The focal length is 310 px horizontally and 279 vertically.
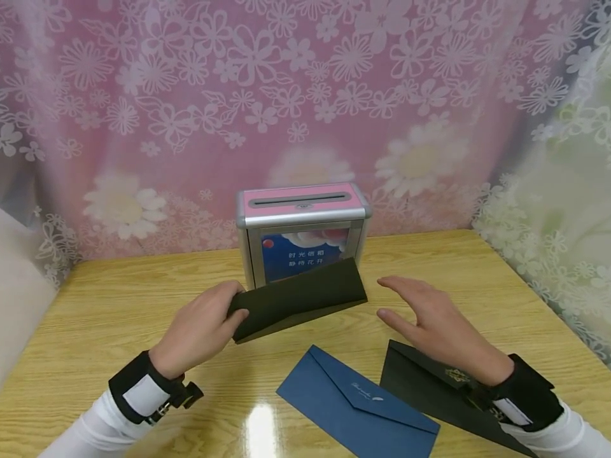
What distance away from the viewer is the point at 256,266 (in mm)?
495

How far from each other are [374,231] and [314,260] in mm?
326

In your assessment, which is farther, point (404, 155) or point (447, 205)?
point (447, 205)

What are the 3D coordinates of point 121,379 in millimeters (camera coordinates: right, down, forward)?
(-202, 183, 316)

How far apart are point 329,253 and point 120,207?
1.483 ft

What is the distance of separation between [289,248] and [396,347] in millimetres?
285

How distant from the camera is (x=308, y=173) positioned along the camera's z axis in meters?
0.638

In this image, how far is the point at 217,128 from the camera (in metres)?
0.519

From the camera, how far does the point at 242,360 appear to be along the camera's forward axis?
1.749 ft

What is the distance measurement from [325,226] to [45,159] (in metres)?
0.504

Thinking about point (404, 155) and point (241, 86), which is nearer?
point (241, 86)

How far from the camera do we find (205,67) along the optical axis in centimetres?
44.9

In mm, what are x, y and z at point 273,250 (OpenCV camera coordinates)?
(-50, 37, 477)

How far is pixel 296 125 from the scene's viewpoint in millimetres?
542

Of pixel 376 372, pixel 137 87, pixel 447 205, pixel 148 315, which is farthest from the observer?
pixel 447 205

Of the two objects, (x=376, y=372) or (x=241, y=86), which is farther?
(x=376, y=372)

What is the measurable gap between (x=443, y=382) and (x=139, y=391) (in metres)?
0.466

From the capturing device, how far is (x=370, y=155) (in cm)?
63.2

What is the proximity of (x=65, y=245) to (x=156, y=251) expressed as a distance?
7.46 inches

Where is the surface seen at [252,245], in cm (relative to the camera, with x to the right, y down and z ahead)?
(-8.1, 2.8, 45.9)

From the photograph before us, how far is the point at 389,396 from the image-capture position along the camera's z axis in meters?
0.497

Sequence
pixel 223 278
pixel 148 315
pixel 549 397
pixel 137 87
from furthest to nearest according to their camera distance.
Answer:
pixel 223 278
pixel 148 315
pixel 137 87
pixel 549 397

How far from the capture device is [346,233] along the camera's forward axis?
1.556 ft
